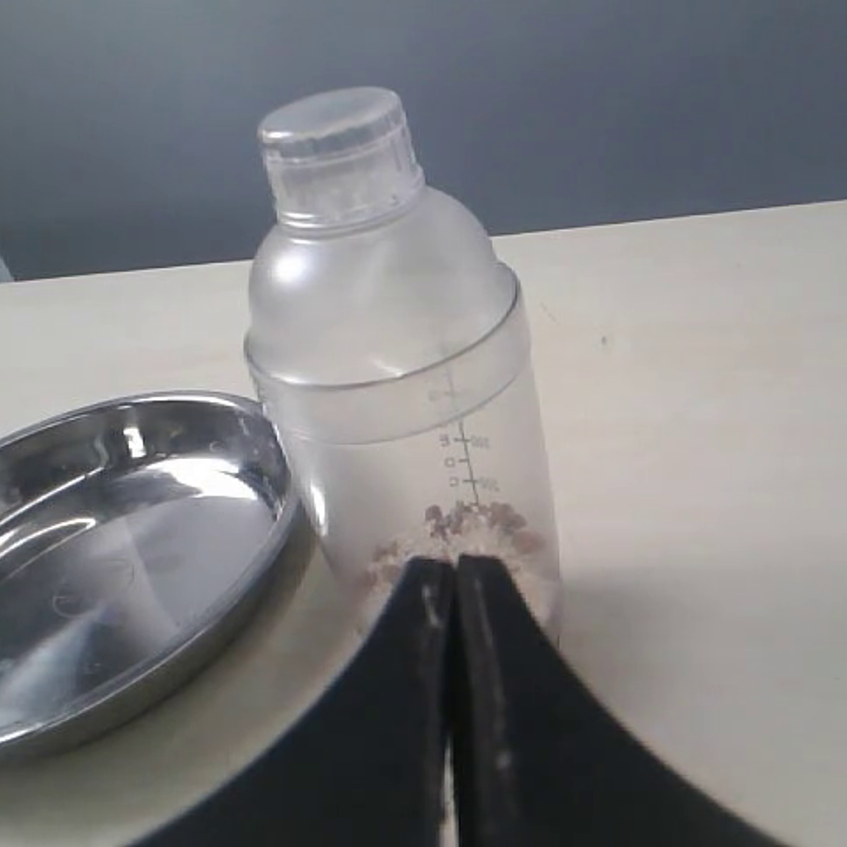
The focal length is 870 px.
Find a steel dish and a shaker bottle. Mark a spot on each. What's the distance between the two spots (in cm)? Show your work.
Steel dish: at (78, 556), depth ≈ 40.4 cm
Shaker bottle: at (397, 371), depth ≈ 22.1 cm
Offset in the image plane ≈ 18.0 cm
Depth offset = 40.4 - 22.1 = 18.3 cm
Total distance = √(offset in the image plane² + depth offset²) = √(18.0² + 18.3²) = 25.7 cm
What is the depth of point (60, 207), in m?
1.086
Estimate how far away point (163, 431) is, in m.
0.439
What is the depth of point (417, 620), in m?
0.096
